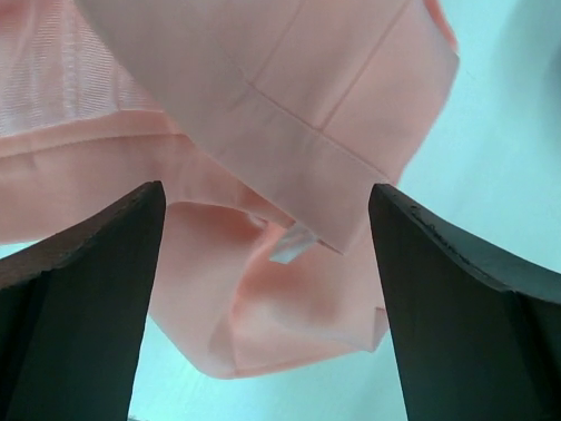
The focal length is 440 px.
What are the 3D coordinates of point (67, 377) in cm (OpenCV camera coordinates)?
(-4.0, 3.1, 8.2)

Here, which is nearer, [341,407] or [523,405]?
[523,405]

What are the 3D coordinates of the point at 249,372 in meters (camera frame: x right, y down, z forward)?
(-0.019, 0.096, 0.265)

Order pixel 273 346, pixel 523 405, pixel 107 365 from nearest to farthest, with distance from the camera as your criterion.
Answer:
1. pixel 523 405
2. pixel 107 365
3. pixel 273 346

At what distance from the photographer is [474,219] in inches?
11.91

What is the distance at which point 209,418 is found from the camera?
0.27 meters

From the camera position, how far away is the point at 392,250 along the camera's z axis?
0.12 metres

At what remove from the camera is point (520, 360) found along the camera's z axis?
65mm

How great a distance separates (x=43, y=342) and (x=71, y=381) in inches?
0.59

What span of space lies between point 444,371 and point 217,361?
187mm

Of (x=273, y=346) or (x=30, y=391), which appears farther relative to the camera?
(x=273, y=346)

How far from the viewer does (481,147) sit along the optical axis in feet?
0.99

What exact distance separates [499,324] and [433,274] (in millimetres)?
25

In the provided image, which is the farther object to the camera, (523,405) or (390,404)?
(390,404)

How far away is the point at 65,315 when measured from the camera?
0.08 meters

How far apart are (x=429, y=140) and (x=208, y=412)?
0.22 m

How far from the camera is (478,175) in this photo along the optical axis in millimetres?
301

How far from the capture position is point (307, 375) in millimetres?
283

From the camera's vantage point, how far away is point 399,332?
118 mm

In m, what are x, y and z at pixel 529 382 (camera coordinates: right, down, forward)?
(0.035, 0.024, 0.063)

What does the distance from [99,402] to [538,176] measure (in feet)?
1.03

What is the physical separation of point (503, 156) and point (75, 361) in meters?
0.30

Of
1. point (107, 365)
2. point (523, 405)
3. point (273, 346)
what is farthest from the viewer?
point (273, 346)
